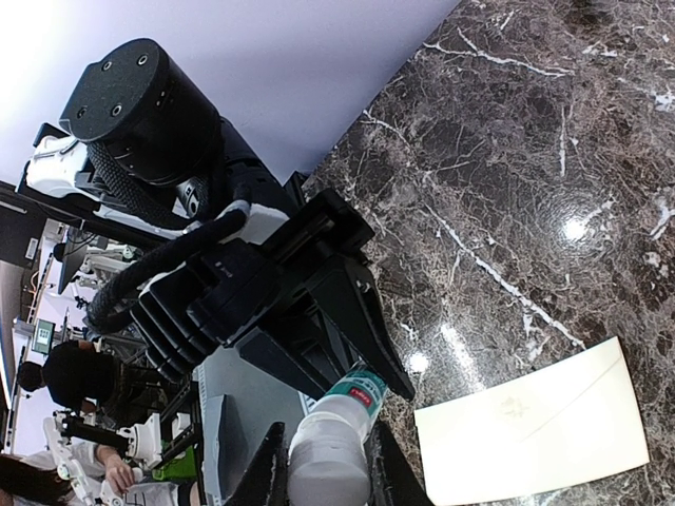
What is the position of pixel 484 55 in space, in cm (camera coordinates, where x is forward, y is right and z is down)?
(41.6, 21.7, -27.4)

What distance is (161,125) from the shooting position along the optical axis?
0.458 feet

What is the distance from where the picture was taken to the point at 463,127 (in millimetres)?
419

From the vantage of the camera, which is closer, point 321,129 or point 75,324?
point 321,129

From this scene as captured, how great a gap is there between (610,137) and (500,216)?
146 mm

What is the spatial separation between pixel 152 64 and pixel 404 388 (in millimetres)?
186

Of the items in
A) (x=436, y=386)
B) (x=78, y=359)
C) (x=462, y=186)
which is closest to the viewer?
(x=436, y=386)

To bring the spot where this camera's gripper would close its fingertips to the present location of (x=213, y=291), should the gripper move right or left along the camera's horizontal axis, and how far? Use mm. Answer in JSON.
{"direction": "left", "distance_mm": 29}

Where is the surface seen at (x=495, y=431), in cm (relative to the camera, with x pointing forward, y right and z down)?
(28.1, 15.4, 16.4)

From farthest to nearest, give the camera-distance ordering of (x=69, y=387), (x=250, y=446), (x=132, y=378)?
(x=132, y=378), (x=69, y=387), (x=250, y=446)

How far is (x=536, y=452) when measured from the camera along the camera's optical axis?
0.799 ft

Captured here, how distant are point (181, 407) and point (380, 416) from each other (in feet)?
2.116

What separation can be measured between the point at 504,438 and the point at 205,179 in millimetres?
318

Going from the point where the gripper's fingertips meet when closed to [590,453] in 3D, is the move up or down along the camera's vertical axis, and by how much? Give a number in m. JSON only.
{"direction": "down", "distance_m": 0.109}

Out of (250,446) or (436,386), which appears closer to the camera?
(436,386)

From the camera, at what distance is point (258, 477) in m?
0.066

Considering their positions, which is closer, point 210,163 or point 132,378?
point 210,163

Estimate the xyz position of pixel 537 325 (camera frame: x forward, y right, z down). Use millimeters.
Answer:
(286, 190, 65)

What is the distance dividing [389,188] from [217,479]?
620mm

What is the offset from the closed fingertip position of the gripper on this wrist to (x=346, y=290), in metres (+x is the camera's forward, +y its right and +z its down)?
(0.063, 0.008, -0.036)

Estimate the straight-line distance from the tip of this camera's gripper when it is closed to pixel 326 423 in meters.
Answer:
0.009

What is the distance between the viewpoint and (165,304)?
0.280 feet

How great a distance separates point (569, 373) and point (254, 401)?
20.04 inches

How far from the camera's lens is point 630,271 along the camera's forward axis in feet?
0.753

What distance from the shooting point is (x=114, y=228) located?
67.4 cm

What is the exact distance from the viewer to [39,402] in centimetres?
191.7

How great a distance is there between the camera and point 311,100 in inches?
24.21
